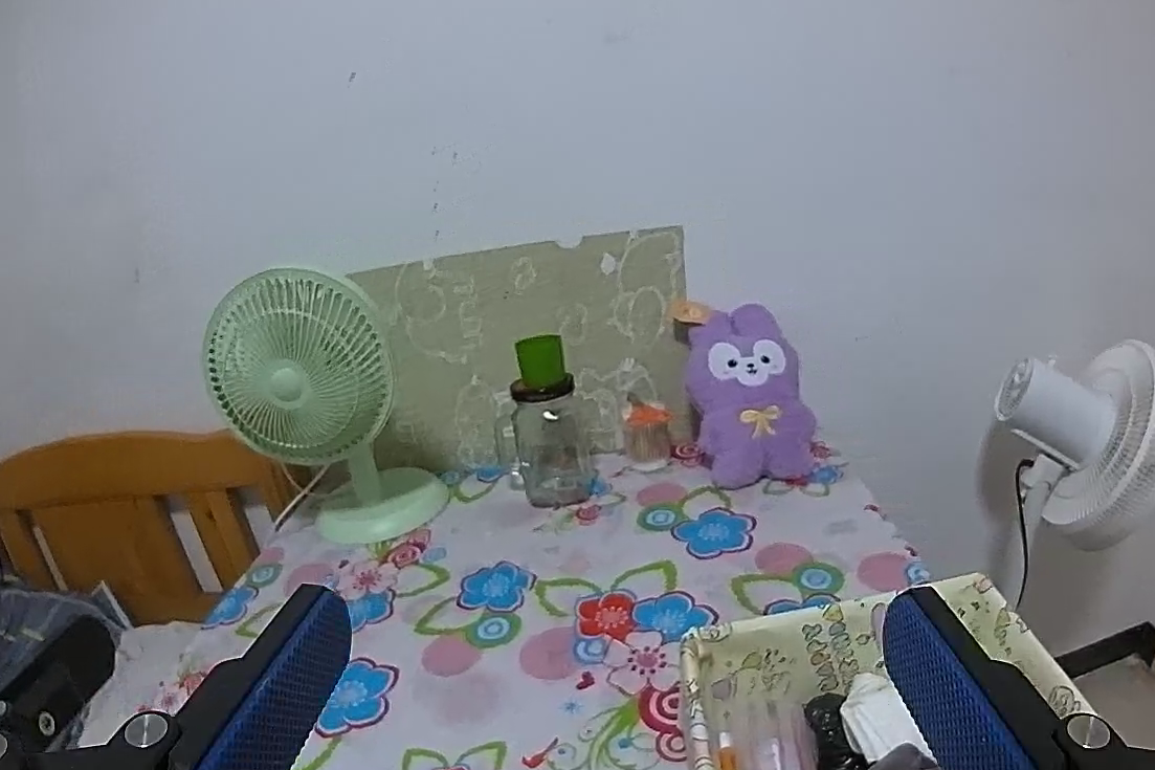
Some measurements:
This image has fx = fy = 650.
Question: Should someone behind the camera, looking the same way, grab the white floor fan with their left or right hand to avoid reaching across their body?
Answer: Right

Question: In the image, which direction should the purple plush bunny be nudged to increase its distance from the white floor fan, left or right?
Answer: Left

